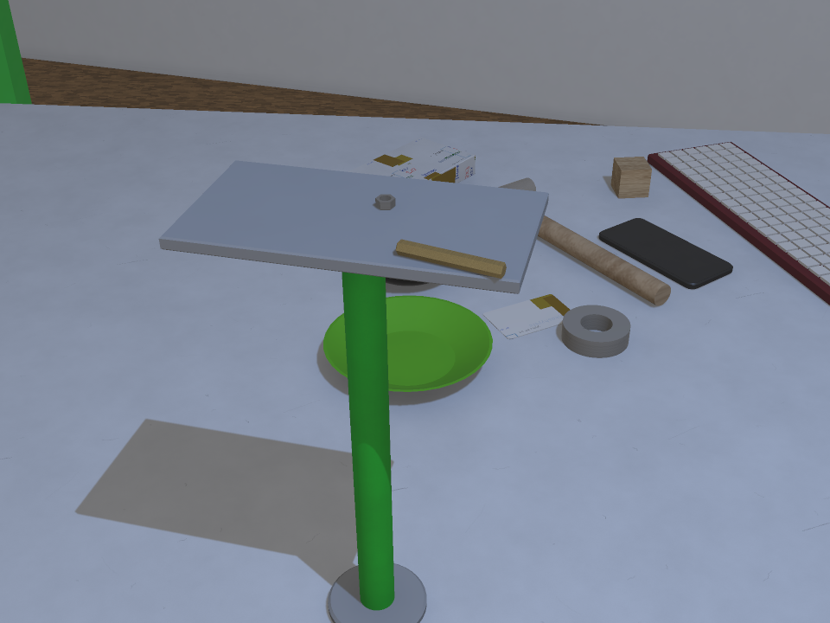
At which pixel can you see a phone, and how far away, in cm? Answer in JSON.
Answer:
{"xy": [666, 253], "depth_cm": 112.6}

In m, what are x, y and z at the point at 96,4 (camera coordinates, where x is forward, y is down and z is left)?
(3.918, -1.210, 1.258)

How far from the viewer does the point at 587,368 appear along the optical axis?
956mm

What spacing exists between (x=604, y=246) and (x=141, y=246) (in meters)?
0.543

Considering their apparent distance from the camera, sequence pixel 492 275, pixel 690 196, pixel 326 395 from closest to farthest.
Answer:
pixel 492 275
pixel 326 395
pixel 690 196

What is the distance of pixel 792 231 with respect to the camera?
1155 millimetres

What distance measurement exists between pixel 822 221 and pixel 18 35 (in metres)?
3.780

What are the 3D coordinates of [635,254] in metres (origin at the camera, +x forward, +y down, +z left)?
(1.125, -0.064, -0.251)

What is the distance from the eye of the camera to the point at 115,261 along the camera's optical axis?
3.730 feet

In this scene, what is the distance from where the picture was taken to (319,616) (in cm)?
70.7

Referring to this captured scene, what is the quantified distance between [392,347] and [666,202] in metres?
0.467

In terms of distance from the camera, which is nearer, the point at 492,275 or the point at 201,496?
the point at 492,275

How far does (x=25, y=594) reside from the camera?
726mm

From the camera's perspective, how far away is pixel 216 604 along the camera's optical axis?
2.353 feet

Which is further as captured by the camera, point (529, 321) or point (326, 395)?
point (529, 321)

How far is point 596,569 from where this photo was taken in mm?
742

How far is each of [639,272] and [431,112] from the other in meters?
2.650

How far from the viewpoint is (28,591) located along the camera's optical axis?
72.9 centimetres
